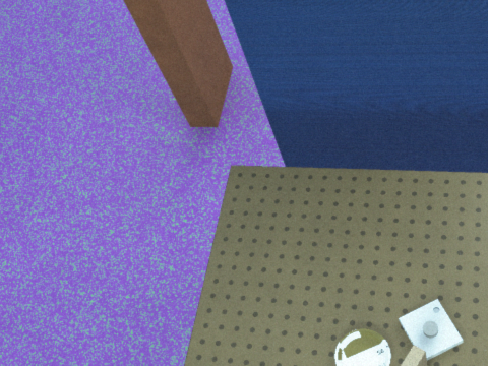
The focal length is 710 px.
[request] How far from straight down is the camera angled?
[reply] 35 degrees
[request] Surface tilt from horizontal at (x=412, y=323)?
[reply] 0 degrees
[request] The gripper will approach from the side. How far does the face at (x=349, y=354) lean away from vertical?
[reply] 90 degrees
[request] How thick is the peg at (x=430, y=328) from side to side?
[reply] 2 centimetres
